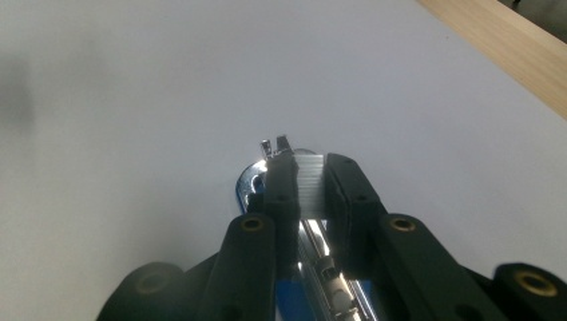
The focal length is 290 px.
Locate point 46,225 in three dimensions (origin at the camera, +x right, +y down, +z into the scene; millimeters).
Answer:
(-148, 41, 181)

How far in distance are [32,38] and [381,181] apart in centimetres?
35.1

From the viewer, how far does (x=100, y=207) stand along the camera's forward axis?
184mm

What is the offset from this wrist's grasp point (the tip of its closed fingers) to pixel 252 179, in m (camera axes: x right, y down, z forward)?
(-0.027, 0.005, 0.057)

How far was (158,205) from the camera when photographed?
182mm

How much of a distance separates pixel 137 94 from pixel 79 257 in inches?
5.07

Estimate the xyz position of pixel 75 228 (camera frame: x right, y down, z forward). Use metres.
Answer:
(-0.128, 0.042, 0.178)

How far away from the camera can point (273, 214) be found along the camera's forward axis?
3.00 inches

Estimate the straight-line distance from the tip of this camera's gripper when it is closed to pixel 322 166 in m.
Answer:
0.011

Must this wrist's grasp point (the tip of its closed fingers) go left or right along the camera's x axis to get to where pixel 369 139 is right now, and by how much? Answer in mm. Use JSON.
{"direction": "right", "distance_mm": 50}

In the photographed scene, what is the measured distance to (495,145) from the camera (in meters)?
0.190

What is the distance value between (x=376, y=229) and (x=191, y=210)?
0.135 m

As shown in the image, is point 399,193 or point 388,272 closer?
point 388,272

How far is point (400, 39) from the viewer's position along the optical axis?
0.818 ft

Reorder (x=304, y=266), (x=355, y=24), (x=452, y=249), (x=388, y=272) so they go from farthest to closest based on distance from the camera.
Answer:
(x=355, y=24) > (x=452, y=249) > (x=304, y=266) > (x=388, y=272)

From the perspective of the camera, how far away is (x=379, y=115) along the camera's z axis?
208 mm

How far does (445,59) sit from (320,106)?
0.371ft

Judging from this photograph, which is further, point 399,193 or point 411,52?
point 411,52

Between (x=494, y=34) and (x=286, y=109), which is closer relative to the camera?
(x=286, y=109)

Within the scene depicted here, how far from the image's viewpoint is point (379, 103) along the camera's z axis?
0.214 m

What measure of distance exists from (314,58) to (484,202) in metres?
0.162

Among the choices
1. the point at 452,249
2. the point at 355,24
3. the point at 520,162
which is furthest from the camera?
the point at 355,24

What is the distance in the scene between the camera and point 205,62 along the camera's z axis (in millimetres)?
250

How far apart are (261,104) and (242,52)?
0.064 metres

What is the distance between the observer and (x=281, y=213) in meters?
0.076

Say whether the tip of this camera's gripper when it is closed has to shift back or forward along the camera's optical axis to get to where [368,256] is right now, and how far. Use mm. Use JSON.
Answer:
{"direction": "back", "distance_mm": 37}

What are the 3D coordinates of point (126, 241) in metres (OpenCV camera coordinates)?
(-0.093, 0.048, 0.172)
